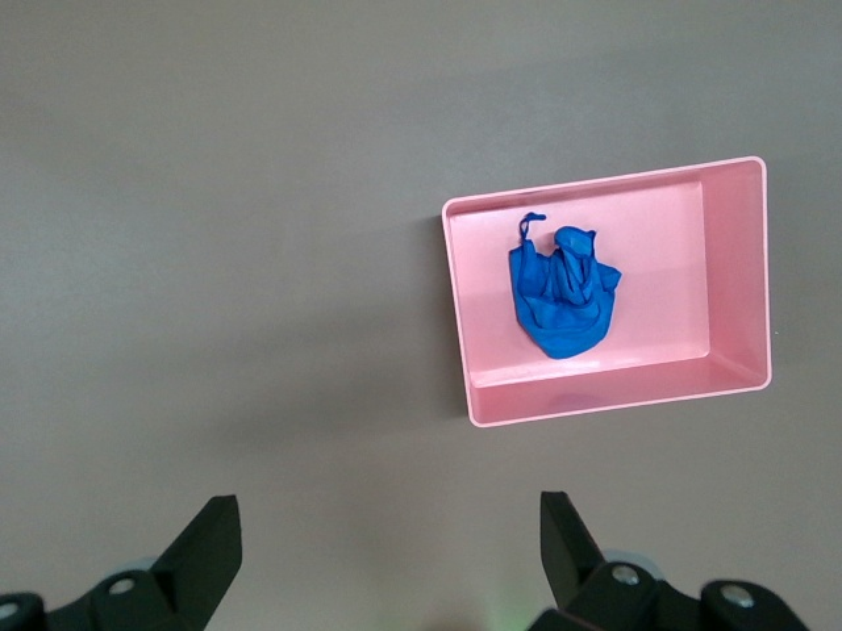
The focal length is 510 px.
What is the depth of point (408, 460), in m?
0.65
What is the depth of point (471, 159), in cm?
58.8
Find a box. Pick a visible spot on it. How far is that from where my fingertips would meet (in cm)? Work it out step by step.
Where the fingertips would meet: pixel (390, 502), depth ≈ 16.4 cm
Box: pixel (682, 230), depth ≈ 59.8 cm
Ahead = object depth - fingertip depth = 59.8 - 16.4 = 43.4 cm
Right of the fingertips ≈ 31.5 cm
Down from the fingertips ≈ -16.2 cm
Distance = sqrt(ahead^2 + right^2 + down^2) = sqrt(43.4^2 + 31.5^2 + (-16.2)^2) = 56.0 cm
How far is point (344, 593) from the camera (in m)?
0.69
